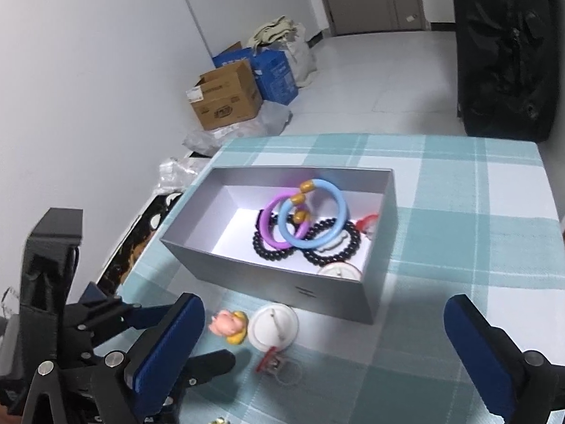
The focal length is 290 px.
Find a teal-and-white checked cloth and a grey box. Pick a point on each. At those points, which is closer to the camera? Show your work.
Teal-and-white checked cloth: at (384, 412), depth ~ 15.0 cm
Grey box: at (210, 234), depth ~ 28.2 cm
Depths: 15.0 < 28.2
Answer: teal-and-white checked cloth
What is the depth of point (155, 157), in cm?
104.3
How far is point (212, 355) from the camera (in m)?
0.16
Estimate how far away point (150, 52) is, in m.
0.90
